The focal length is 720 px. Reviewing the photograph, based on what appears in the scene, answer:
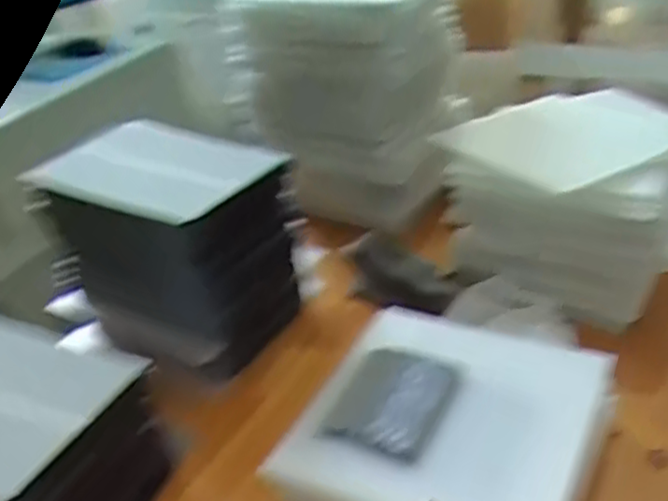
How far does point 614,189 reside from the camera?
513mm

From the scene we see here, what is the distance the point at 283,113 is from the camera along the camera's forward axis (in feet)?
2.283

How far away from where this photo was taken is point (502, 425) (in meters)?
0.441

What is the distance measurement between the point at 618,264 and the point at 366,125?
0.951 feet

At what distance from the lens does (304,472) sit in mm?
409

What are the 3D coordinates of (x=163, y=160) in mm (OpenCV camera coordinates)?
(-129, -68, 549)

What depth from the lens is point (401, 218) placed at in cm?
65.3

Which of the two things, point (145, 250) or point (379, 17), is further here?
point (379, 17)

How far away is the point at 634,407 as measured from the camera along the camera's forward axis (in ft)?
1.511

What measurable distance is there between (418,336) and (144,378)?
0.176 m

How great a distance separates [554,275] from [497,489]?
199mm

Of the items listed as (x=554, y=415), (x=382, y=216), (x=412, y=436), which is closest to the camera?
(x=412, y=436)

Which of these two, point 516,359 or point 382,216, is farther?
point 382,216

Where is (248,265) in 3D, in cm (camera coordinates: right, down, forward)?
(-6.4, 1.2, 54.4)

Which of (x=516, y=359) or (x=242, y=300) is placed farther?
(x=242, y=300)

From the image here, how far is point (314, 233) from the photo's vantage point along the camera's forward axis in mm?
756

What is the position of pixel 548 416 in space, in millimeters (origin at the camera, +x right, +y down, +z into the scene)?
(138, 106, 452)

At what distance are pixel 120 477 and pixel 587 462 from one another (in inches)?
11.25

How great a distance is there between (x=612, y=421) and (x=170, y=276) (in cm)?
31.3

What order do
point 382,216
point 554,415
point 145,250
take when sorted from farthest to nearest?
1. point 382,216
2. point 145,250
3. point 554,415

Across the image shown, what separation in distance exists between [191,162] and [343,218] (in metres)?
0.211

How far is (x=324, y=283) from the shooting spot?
61.5 centimetres

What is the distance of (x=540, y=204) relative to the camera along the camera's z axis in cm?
52.6
